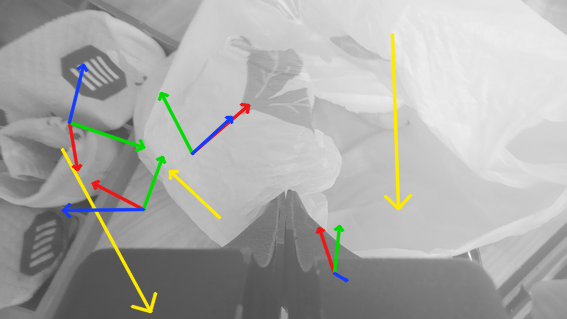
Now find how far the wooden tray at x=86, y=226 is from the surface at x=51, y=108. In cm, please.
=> 10 cm
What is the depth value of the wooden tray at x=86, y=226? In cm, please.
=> 24 cm
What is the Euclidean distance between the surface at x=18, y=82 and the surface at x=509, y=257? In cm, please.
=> 59 cm
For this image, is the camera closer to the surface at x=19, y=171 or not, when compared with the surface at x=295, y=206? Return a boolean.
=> False
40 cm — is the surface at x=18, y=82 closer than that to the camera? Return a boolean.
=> True
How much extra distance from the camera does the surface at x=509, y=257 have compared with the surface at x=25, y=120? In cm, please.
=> 20 cm
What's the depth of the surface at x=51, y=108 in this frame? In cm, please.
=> 23 cm
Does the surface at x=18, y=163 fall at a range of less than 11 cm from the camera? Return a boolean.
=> False
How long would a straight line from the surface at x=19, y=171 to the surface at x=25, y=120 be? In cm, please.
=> 4 cm
